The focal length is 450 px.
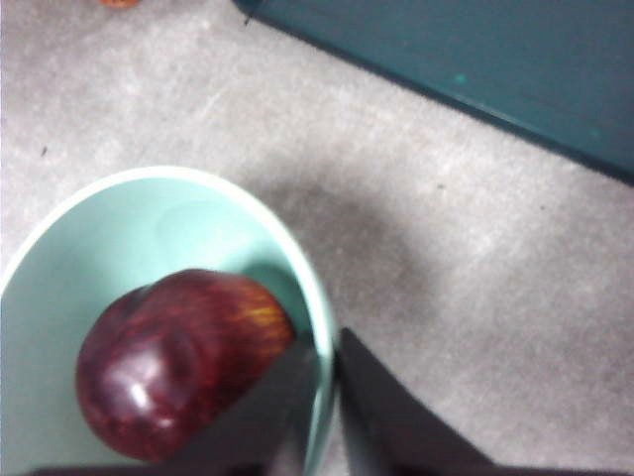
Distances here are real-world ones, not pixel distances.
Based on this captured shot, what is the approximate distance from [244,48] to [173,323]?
13.7 cm

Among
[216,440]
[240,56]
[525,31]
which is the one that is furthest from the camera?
[240,56]

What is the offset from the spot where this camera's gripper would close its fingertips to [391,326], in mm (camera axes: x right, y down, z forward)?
(23, 3, 37)

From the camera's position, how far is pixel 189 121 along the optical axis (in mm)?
204

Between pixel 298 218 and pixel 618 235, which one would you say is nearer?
pixel 618 235

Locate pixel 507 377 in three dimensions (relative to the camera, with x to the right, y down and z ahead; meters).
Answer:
(0.059, 0.046, 0.146)

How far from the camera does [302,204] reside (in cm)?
18.0

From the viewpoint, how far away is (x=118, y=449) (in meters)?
0.119

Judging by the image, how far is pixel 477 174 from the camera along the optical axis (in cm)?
16.1

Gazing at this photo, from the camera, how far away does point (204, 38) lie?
0.690 feet

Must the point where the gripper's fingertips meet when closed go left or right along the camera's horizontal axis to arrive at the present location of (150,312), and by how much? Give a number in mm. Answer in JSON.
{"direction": "left", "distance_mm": 48}

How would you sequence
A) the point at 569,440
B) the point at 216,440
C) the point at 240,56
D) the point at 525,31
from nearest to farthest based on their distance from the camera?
the point at 216,440
the point at 569,440
the point at 525,31
the point at 240,56

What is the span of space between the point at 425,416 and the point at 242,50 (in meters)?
0.178

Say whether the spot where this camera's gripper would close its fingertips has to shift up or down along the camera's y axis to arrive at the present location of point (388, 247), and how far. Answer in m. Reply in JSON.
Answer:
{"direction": "up", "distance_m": 0.026}

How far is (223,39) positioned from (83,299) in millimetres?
129

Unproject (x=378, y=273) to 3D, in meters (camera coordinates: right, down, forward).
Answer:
(0.020, 0.013, 0.165)

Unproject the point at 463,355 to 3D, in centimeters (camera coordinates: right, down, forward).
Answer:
(4.7, 4.0, 15.1)

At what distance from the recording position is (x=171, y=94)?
210mm

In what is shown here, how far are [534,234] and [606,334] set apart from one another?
0.038m

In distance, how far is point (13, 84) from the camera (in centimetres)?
24.5

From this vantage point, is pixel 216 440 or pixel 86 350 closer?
pixel 216 440

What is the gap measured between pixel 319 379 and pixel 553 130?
112 mm

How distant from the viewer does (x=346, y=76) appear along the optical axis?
0.604ft

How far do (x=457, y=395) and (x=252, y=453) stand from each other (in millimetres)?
100

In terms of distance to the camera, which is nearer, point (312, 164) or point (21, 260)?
point (21, 260)

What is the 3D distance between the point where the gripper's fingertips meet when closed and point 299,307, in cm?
3.2

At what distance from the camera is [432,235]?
162 millimetres
